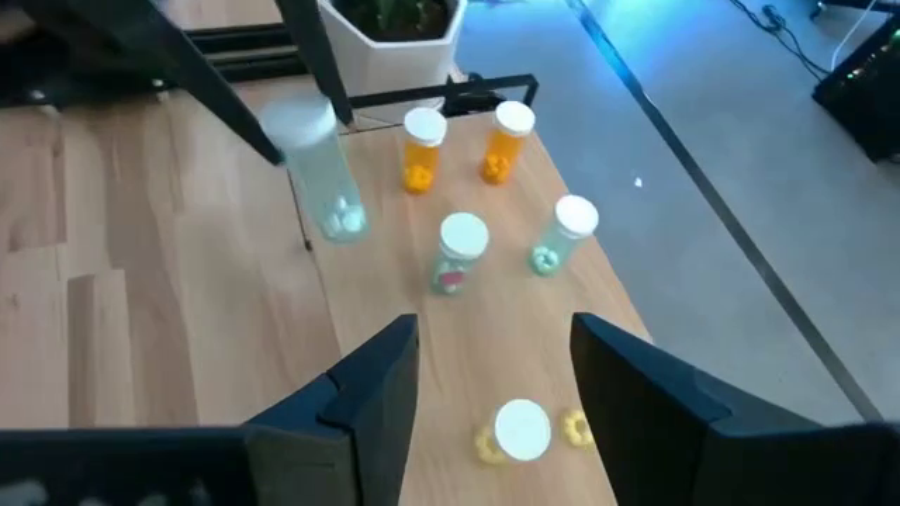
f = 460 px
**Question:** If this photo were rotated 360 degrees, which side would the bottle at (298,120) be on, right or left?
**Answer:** left

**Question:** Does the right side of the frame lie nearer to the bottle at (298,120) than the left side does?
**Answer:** no

